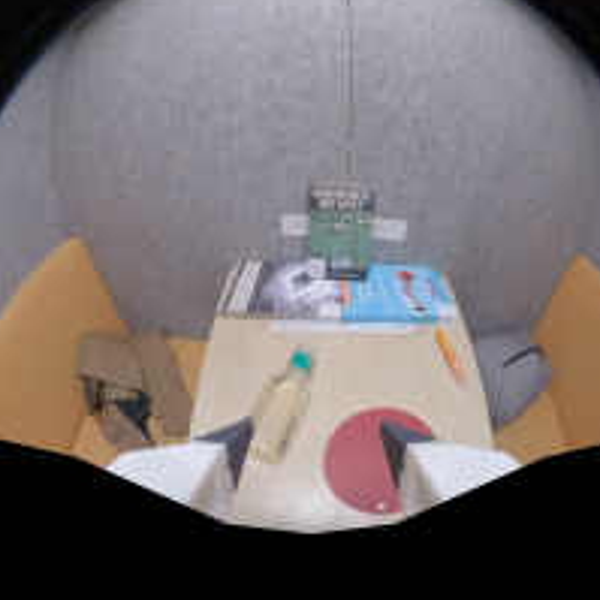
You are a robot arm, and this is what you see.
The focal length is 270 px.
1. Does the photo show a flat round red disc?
Yes
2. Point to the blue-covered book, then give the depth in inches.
(402, 290), 22 in
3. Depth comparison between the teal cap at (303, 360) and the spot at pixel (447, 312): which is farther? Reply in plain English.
the spot at pixel (447, 312)
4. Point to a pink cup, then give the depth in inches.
I don't see any pink cup in this image.
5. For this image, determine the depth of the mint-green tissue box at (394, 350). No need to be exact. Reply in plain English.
This photo doesn't show any mint-green tissue box.
